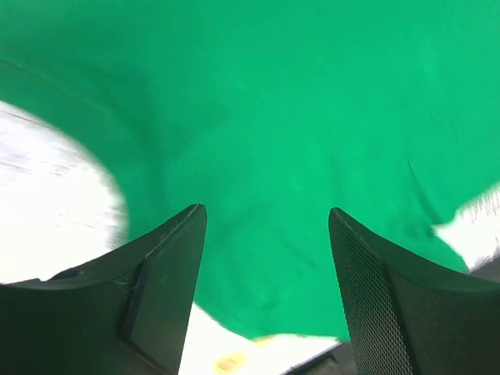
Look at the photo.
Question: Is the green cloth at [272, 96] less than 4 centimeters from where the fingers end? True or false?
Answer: false

